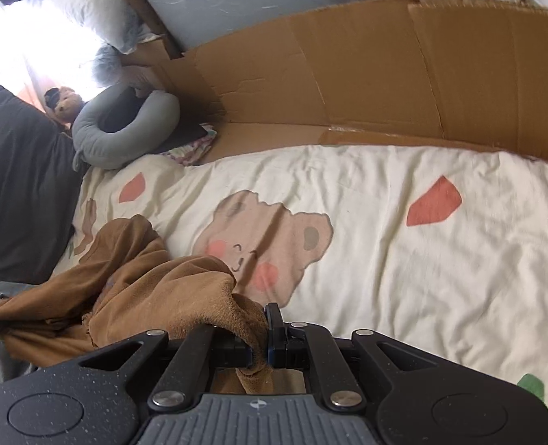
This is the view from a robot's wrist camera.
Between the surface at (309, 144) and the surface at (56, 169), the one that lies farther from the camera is the surface at (56, 169).
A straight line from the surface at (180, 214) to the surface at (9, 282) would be 504 mm long.
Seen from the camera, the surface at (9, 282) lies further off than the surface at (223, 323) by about 418 mm.
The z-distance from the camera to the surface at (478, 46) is 237 mm.
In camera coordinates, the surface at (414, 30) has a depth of 287 mm.
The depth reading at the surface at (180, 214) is 522 mm.
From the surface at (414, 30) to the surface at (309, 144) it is 287 mm.
